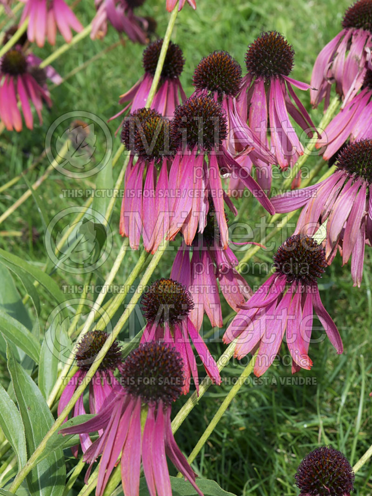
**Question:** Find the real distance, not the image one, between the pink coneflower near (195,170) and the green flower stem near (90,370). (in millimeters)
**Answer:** Best guess: 131mm.

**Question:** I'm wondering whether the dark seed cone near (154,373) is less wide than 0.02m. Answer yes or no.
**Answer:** no

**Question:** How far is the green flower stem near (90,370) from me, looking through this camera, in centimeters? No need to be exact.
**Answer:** 48cm or so.

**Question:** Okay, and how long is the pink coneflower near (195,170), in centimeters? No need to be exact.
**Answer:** I'd guess 9cm.

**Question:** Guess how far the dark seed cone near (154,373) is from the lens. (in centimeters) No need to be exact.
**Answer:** Roughly 44cm.

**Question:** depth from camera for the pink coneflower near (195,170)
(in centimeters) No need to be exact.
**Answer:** It's about 51cm away.

